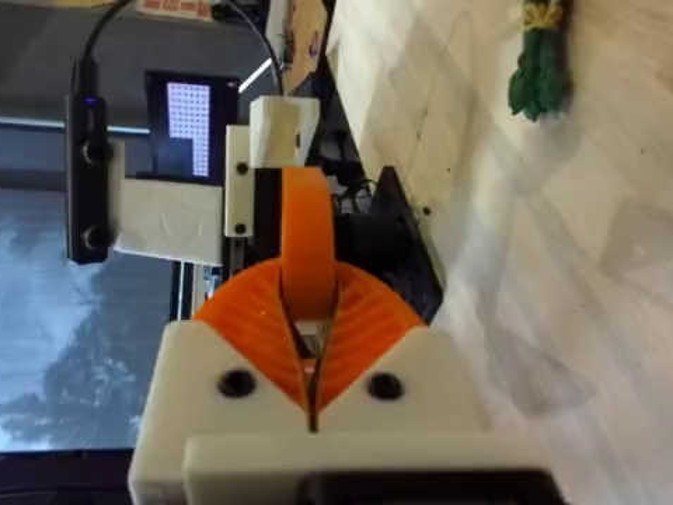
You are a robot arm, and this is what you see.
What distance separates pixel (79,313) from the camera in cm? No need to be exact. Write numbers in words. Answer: Two hundred fifty centimetres
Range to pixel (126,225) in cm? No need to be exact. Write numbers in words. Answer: Thirty-seven centimetres
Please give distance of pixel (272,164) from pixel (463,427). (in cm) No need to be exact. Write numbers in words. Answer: Twenty-three centimetres
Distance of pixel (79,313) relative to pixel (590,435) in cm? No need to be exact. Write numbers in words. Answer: Two hundred sixty-four centimetres
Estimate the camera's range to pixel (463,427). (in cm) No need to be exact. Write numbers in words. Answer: Twelve centimetres
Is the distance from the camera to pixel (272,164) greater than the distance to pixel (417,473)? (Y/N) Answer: Y
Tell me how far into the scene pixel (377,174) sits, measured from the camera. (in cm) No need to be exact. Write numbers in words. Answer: Sixty-four centimetres
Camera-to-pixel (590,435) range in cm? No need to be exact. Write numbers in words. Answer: Thirty centimetres
